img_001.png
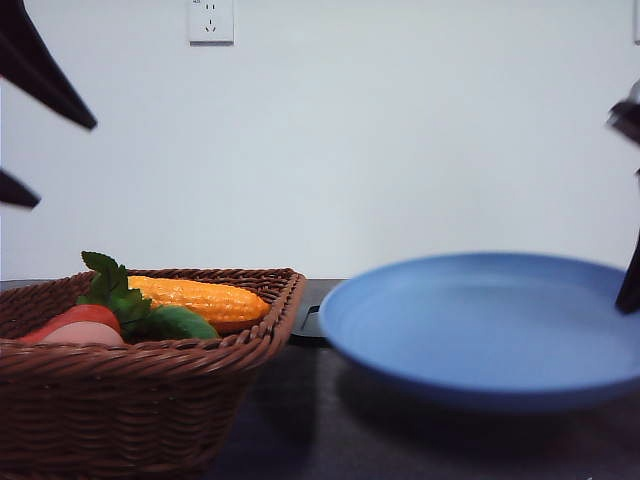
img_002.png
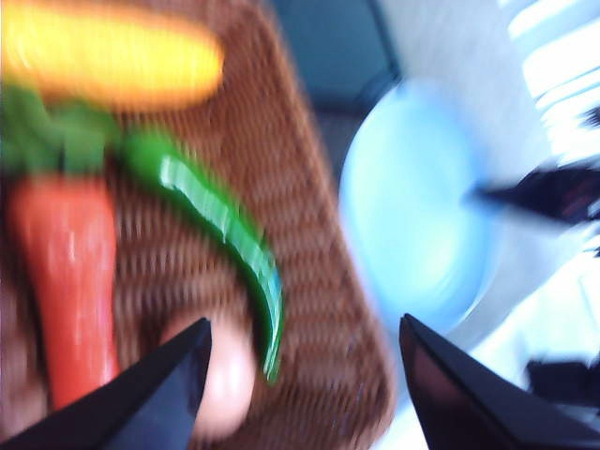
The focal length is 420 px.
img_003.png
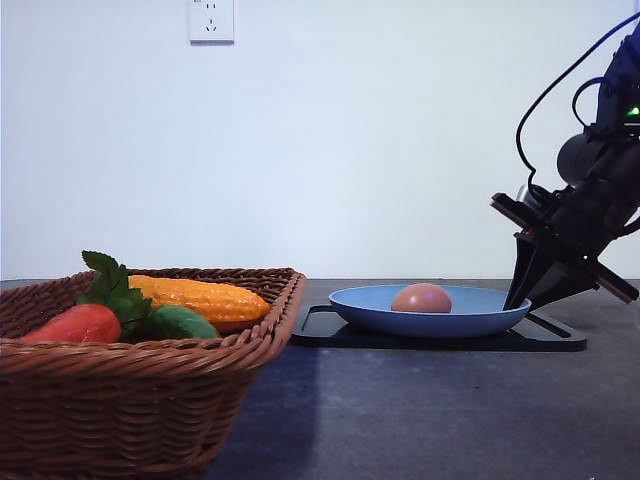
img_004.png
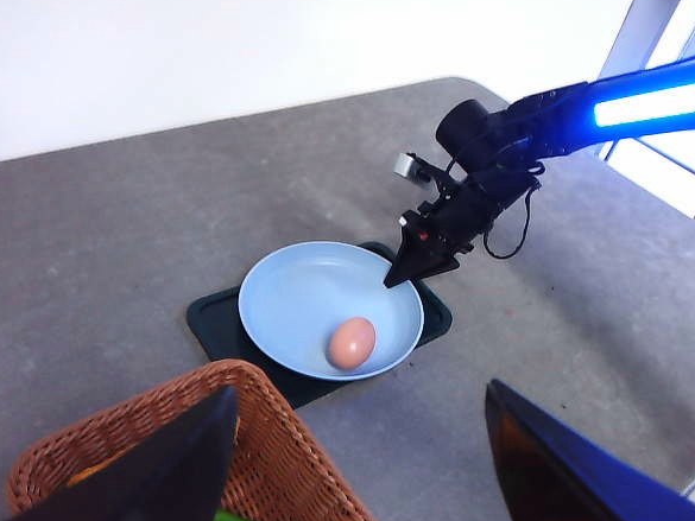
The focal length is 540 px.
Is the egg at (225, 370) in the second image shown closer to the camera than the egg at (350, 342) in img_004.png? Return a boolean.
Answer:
True
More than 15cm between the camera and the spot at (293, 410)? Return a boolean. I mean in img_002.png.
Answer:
True
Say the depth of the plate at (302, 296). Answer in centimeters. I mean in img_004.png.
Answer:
Approximately 63.0cm.
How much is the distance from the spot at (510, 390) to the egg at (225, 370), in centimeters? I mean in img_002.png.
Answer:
Approximately 15.7cm.
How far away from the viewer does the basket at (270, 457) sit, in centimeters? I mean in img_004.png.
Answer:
Approximately 45.8cm.
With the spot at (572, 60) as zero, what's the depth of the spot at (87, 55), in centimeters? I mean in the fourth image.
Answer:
Approximately -76.8cm.
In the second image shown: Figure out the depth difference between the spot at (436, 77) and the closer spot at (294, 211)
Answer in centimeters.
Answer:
Approximately 31.2cm.
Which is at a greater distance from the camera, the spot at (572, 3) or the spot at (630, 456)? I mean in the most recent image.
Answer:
The spot at (572, 3).
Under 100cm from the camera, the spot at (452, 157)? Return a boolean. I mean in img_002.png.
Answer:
True
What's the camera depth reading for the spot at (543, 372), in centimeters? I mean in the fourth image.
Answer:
Approximately 61.1cm.
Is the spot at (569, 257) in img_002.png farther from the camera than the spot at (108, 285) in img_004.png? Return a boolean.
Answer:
True
